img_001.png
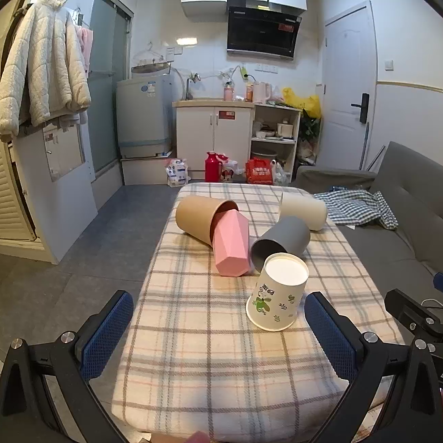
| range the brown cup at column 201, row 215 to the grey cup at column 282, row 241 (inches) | 5.3 |
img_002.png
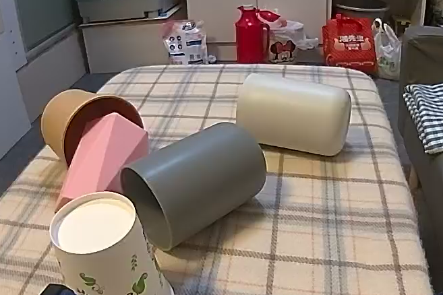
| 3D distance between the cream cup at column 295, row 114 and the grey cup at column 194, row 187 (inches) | 5.4 |
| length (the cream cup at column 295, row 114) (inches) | 4.3 |
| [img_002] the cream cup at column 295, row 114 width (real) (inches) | 2.8 |
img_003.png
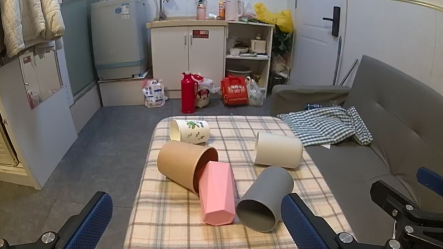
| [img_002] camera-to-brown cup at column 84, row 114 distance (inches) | 13.8 |
